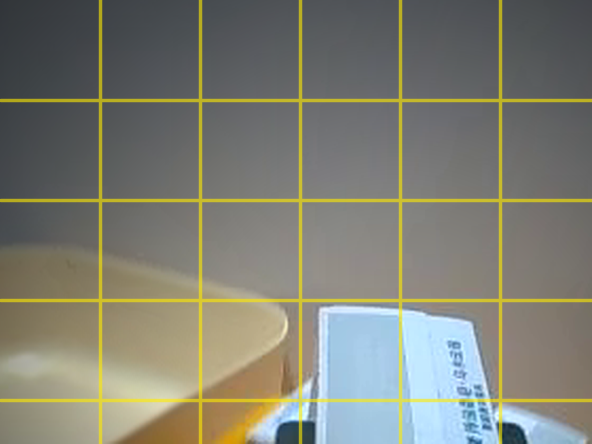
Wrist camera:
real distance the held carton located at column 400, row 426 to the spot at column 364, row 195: 27.2 centimeters.
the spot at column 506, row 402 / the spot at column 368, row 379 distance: 26.1 centimeters.
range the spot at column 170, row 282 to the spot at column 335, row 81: 16.8 centimeters.
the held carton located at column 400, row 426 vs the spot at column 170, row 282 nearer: The held carton located at column 400, row 426.
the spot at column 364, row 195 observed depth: 42.1 centimeters.
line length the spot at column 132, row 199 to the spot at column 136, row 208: 0.6 centimeters.
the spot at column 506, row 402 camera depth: 40.1 centimeters.
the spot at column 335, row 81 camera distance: 41.5 centimeters.
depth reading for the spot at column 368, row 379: 16.2 centimeters.
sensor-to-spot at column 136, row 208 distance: 51.9 centimeters.
